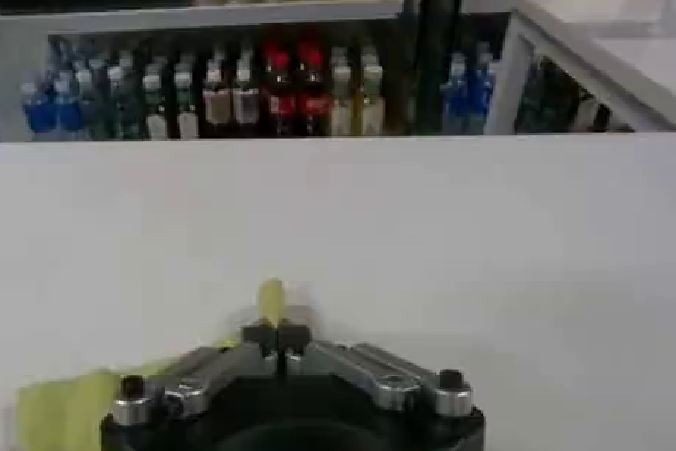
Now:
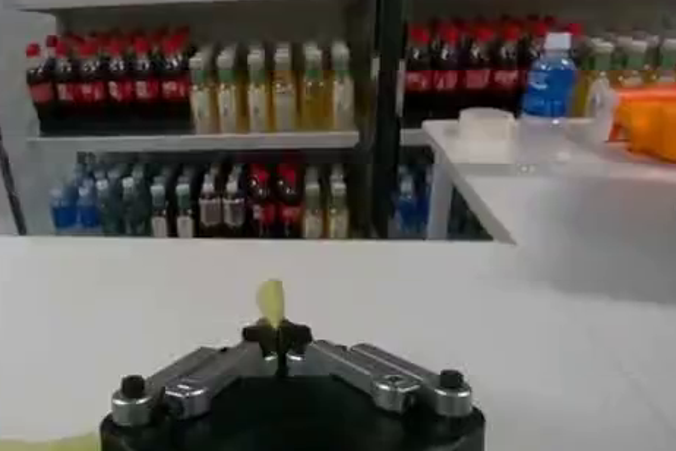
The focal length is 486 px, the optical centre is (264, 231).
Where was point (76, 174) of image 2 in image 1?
[50, 65]
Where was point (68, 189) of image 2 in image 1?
[41, 84]
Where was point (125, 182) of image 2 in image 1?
[111, 72]
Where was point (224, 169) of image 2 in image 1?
[231, 52]
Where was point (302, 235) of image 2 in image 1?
[328, 131]
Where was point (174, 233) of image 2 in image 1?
[176, 134]
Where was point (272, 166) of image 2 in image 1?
[291, 46]
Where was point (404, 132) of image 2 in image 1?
out of view
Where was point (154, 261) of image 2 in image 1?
[174, 177]
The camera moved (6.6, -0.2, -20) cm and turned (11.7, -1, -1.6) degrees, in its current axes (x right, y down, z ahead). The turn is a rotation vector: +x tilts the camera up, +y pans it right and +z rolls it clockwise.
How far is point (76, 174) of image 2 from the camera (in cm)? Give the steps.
In image 1: (50, 65)
Lens distortion: small
Corrected for the turn = (50, 65) rotated by (-11.7, 1, 1.6) degrees = (73, 165)
Disparity in y = 165 - 174 = -9 px, too small to triangulate
Depth by eye ≈ 152.3 cm
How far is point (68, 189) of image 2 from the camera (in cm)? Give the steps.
In image 1: (41, 84)
Lens distortion: small
Corrected for the turn = (41, 84) rotated by (-11.7, 1, 1.6) degrees = (62, 182)
Disparity in y = 182 - 189 = -7 px, too small to triangulate
Depth by eye ≈ 141.0 cm
